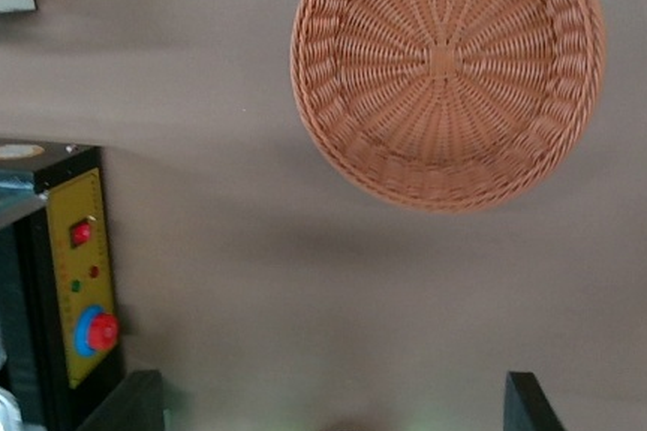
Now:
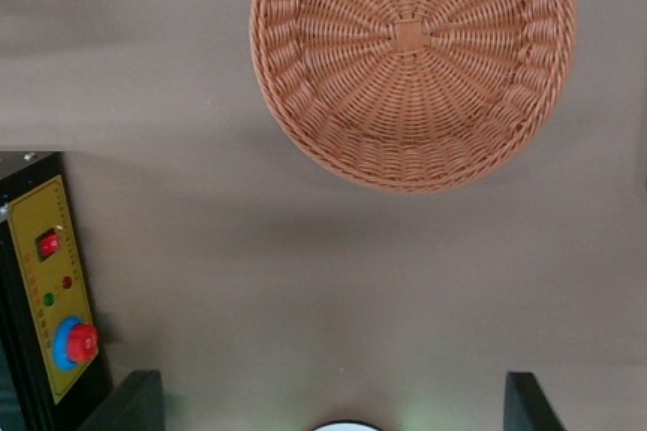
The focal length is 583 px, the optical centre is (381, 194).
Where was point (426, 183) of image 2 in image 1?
[447, 203]
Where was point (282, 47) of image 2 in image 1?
[319, 62]
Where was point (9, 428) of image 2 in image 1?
[27, 407]
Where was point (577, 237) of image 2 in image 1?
[592, 269]
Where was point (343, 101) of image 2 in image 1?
[373, 118]
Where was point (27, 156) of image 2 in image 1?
[69, 148]
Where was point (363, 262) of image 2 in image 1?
[379, 276]
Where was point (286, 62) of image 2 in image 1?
[322, 77]
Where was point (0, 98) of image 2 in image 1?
[49, 91]
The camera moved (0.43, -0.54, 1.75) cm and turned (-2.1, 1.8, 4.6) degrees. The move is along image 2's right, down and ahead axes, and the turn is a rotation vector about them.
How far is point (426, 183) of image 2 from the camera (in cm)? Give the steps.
In image 1: (447, 203)
Lens distortion: small
With the camera's turn undone = (447, 203) rotated by (2.1, -1.8, -4.6) degrees = (428, 177)
Parallax in y = 177 - 183 = -6 px, too small to triangulate
Depth ≈ 57.1 cm
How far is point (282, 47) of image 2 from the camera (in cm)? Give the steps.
In image 1: (319, 62)
Lens distortion: small
With the camera's turn undone = (319, 62) rotated by (2.1, -1.8, -4.6) degrees = (288, 45)
Parallax in x = 288 - 282 = 6 px, too small to triangulate
Depth ≈ 55.2 cm
